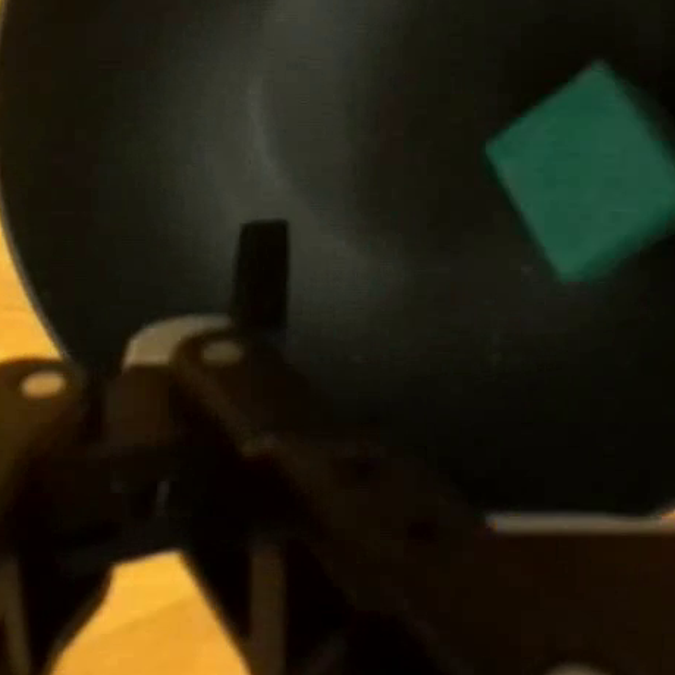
<question>For a two-finger grasp, how wide is the green block (centimetres)? Just the number.</question>
<answer>3</answer>
<question>Depth estimate for the green block, please. I need it in centimetres. Just the number.</question>
<answer>23</answer>
